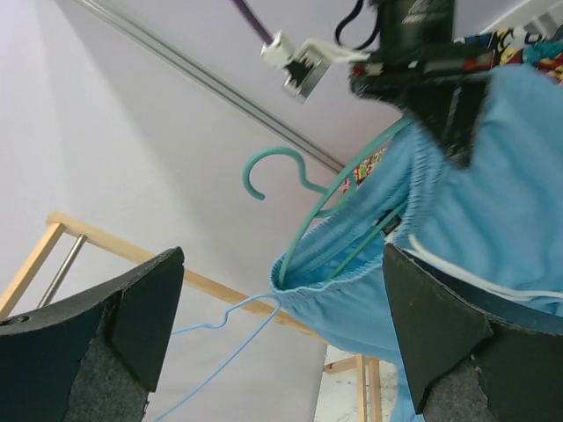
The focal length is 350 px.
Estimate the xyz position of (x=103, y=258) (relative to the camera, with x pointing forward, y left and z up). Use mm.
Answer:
(614, 328, -84)

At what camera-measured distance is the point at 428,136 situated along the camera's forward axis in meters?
0.287

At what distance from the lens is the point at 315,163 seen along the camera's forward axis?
3.177 ft

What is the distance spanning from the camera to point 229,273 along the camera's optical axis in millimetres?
740

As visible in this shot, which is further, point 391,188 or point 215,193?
point 215,193

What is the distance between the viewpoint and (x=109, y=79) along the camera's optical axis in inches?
28.26

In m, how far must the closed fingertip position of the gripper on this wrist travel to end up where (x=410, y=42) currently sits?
0.199

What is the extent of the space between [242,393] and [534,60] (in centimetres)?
76.6

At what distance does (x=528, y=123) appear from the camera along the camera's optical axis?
28.4 cm

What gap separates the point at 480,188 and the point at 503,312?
11.10 inches

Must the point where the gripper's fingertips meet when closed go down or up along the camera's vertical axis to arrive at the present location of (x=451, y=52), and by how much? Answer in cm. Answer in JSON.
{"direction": "up", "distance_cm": 13.4}

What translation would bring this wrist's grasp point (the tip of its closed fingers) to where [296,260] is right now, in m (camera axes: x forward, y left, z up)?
(0.265, -0.014, -0.039)

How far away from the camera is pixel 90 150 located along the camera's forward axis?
660mm

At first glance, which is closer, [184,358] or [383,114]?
[184,358]

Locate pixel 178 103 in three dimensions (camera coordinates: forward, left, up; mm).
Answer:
(790, 250, 251)

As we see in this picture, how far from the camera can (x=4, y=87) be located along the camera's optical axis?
24.14 inches

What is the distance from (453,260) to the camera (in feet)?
1.158

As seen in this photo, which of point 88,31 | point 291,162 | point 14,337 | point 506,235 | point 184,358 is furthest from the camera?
point 291,162

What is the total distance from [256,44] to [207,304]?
56.0 cm

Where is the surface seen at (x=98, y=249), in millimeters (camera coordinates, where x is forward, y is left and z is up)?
(613, 338, -66)

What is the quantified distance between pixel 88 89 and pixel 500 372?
2.672 ft

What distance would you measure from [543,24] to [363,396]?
69.4 centimetres

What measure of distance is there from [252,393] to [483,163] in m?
0.612

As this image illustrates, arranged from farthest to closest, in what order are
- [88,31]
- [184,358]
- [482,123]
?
[88,31], [184,358], [482,123]

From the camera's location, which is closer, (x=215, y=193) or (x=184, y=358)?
(x=184, y=358)

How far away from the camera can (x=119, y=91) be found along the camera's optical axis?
0.722 m

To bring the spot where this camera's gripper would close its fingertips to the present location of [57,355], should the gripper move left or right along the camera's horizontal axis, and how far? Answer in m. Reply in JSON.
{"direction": "left", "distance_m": 0.044}
